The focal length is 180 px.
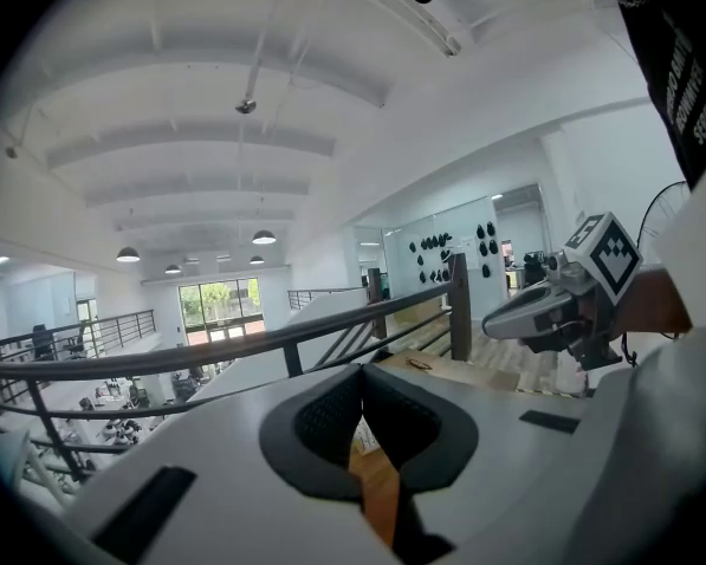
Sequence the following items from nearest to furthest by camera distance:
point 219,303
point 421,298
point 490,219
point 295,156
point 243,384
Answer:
point 421,298 → point 243,384 → point 490,219 → point 295,156 → point 219,303

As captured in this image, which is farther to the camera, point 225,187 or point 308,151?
point 225,187

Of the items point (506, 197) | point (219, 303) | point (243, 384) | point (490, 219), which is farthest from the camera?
point (219, 303)

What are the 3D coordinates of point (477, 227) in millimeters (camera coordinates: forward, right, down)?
(2911, 2370, -1045)

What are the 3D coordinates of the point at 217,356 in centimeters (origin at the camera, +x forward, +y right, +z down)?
(55.1, -50.5, 27.7)

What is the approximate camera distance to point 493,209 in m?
2.593

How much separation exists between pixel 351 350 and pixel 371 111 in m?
3.668

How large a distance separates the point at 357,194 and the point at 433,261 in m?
2.292

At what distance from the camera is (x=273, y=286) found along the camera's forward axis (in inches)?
250.58

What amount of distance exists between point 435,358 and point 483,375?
24.7 centimetres

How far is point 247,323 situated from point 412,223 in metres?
6.469

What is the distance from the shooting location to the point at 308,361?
7.199ft

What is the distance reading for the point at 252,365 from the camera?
1.884 meters

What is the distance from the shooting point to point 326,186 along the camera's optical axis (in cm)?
348.1

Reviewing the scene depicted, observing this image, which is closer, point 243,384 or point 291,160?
point 243,384

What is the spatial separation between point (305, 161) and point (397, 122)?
223.5cm

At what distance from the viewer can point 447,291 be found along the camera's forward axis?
4.780 ft

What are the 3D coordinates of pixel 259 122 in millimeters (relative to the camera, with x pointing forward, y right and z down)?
(2046, -1491, -2507)

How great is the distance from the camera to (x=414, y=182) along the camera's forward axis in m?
1.855

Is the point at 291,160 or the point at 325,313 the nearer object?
the point at 325,313

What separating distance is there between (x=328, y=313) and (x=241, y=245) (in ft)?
15.751

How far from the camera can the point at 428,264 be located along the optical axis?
3941 millimetres

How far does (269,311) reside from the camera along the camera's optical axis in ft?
20.505
